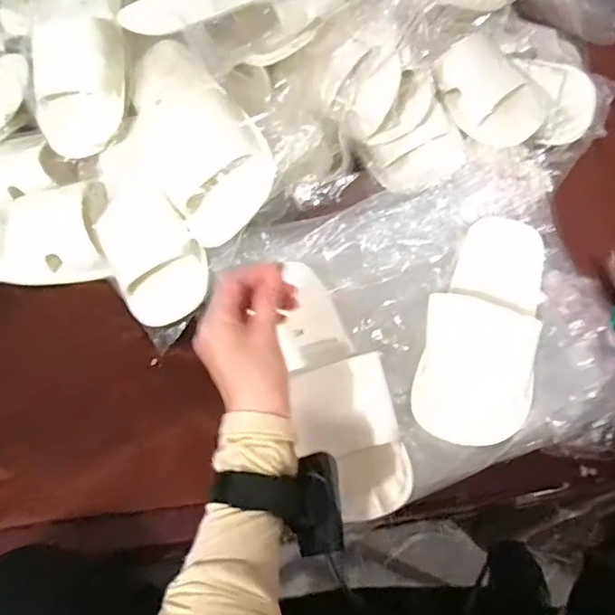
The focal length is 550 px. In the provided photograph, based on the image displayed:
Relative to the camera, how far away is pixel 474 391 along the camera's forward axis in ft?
1.78

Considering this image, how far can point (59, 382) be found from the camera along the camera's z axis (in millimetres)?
556

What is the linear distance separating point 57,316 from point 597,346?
56.9cm

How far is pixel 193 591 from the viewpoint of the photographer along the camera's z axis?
325mm

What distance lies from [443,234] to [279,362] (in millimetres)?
317

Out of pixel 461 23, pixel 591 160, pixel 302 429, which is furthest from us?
pixel 591 160

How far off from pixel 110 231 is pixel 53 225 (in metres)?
0.07

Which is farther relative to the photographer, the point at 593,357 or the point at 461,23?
the point at 461,23

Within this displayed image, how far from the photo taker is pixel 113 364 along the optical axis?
565 mm

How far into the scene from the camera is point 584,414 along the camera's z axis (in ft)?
1.73

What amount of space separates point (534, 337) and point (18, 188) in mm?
599

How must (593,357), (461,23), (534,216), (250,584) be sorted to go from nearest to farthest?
(250,584)
(593,357)
(534,216)
(461,23)

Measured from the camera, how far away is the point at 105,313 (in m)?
0.59

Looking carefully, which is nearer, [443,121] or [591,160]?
[443,121]

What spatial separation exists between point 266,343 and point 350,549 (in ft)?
3.09

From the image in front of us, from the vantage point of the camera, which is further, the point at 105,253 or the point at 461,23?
the point at 461,23

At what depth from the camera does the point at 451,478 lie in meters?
0.52

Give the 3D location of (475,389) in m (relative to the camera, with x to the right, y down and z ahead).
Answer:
(0.166, 0.081, 0.542)

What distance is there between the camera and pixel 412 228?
2.038ft

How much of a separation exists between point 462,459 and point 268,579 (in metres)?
0.26

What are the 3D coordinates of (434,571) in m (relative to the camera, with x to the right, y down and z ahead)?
(0.268, 0.556, 1.155)

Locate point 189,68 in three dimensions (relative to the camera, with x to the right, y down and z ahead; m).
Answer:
(-0.132, -0.268, 0.615)

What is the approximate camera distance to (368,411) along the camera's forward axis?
50.0cm
